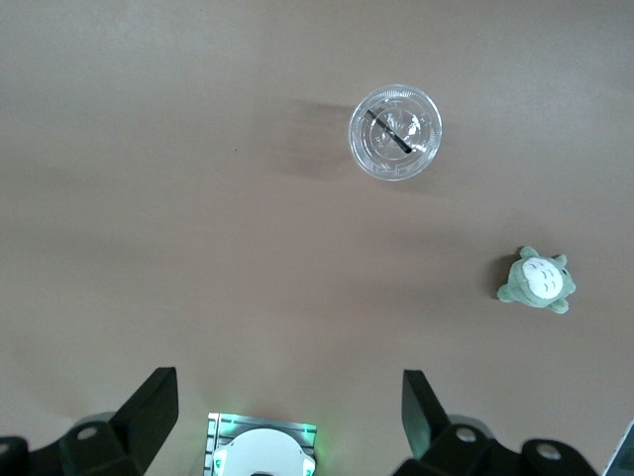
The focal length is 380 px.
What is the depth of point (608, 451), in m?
0.730
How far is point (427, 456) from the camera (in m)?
0.096
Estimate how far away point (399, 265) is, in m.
0.602
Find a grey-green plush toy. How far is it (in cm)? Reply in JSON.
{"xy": [540, 282], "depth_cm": 54.4}
